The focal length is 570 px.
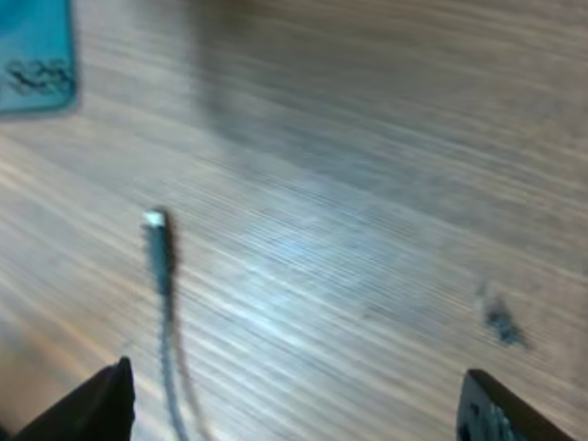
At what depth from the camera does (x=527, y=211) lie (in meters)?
0.165

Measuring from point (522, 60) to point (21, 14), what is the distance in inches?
5.48

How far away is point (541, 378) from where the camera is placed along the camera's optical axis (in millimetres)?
179

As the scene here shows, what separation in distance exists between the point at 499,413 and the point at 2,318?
358 millimetres

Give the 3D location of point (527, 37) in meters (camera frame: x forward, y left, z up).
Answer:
(0.149, -0.063, 0.049)

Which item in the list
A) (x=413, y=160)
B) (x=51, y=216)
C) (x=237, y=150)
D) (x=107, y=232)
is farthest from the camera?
(x=51, y=216)

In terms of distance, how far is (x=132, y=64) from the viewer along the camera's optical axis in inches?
9.13

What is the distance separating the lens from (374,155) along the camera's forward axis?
185mm

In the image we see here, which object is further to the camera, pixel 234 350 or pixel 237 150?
pixel 234 350

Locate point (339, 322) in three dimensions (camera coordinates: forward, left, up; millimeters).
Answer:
(216, -17, -38)

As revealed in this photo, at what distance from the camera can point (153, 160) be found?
243 mm

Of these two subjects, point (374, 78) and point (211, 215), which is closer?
point (374, 78)

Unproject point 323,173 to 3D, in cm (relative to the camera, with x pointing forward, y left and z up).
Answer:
(19.8, -1.1, 1.7)

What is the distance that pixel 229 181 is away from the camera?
0.223 m

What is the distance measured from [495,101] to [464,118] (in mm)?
10

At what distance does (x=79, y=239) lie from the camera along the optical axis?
0.956 ft

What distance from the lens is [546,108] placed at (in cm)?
15.2

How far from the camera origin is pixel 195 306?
258mm

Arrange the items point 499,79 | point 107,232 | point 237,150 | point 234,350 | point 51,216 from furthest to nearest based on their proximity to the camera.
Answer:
1. point 51,216
2. point 107,232
3. point 234,350
4. point 237,150
5. point 499,79

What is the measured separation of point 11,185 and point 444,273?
24.2 centimetres

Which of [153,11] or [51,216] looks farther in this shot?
[51,216]

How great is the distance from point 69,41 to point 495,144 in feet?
0.419

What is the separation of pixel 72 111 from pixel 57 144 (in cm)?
2.4
